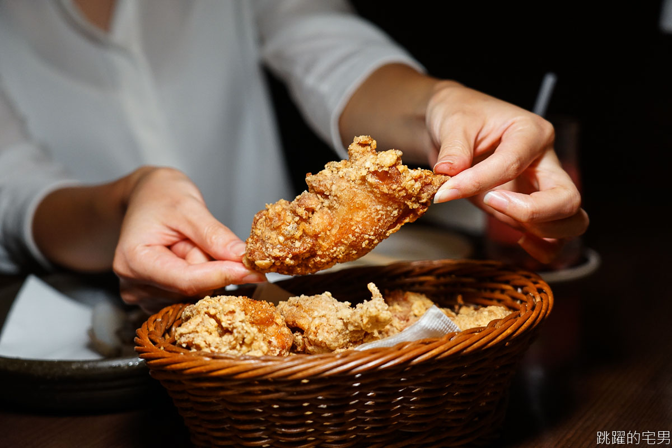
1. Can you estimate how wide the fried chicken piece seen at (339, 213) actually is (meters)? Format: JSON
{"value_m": 0.050}
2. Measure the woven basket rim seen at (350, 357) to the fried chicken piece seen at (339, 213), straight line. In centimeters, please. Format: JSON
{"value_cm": 9.0}
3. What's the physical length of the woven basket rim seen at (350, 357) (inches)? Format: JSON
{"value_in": 7.5}
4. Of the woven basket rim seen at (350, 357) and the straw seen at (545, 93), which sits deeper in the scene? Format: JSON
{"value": "straw"}
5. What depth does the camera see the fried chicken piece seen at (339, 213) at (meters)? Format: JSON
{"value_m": 0.413}
